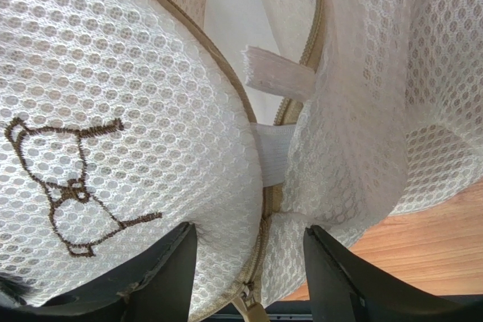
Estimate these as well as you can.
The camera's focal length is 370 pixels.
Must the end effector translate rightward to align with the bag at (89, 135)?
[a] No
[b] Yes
a
